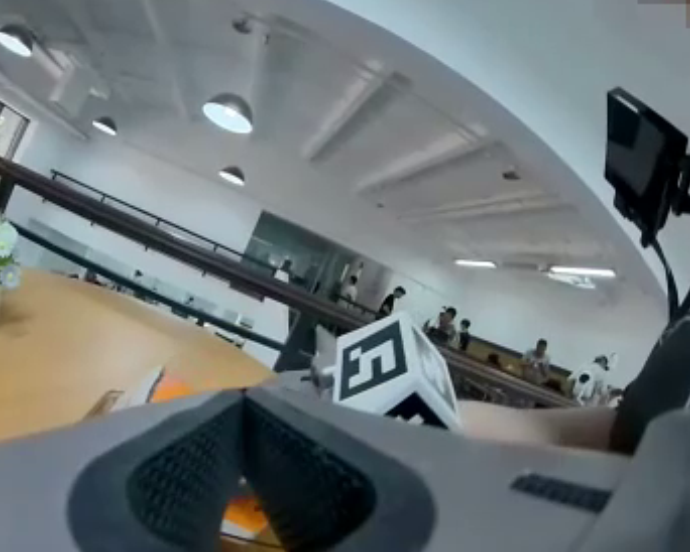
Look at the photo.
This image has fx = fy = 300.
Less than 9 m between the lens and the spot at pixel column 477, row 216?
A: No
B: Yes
B
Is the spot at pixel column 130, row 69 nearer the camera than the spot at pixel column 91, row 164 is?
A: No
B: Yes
B
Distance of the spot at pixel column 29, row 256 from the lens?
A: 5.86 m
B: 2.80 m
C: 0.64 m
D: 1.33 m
B
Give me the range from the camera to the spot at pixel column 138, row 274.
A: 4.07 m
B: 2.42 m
A
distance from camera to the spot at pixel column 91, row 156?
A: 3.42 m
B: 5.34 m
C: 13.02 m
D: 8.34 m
A
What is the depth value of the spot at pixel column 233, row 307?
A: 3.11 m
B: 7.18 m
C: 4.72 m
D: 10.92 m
C
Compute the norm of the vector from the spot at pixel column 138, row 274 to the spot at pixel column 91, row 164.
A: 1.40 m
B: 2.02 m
B
